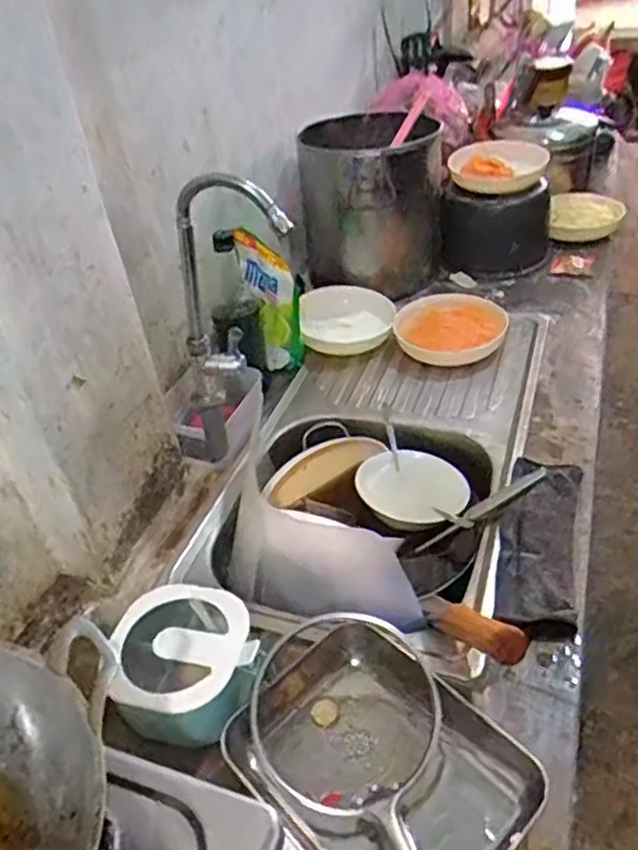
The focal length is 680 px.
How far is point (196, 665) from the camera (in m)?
0.645
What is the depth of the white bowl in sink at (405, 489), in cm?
93.5
